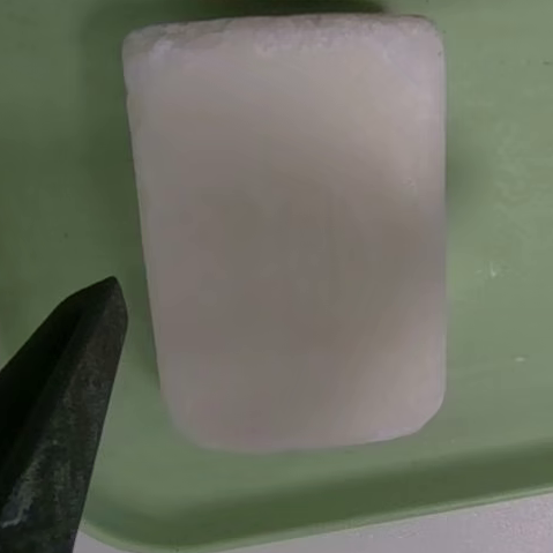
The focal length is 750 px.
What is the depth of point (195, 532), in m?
0.189
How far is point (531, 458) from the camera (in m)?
0.199
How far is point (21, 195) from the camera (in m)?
0.160
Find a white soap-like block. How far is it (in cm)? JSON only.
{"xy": [285, 104], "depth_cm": 13.8}
